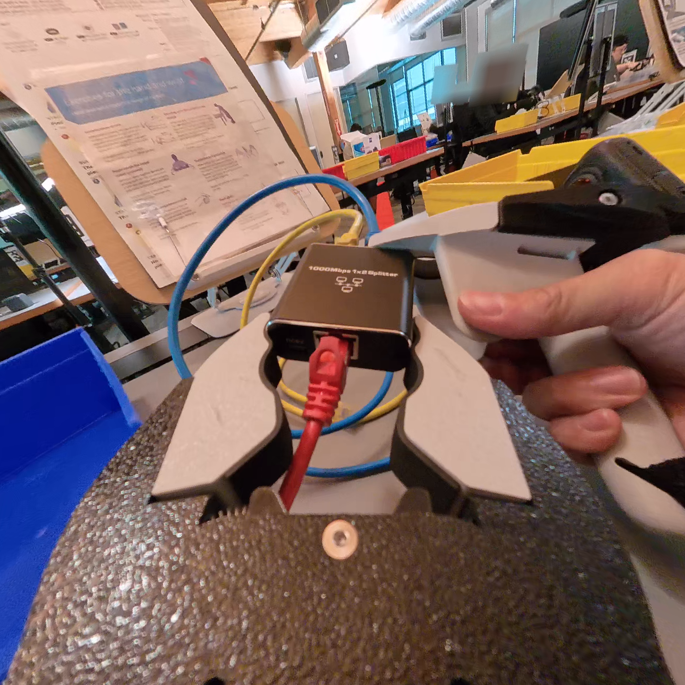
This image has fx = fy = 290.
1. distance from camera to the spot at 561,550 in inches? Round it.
2 inches
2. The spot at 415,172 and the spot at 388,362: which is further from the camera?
The spot at 415,172
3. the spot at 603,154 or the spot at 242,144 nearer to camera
The spot at 603,154
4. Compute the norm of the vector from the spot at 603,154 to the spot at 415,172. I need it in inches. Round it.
87 inches
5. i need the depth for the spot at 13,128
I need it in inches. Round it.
175 inches
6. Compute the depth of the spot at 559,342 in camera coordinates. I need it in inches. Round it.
5 inches
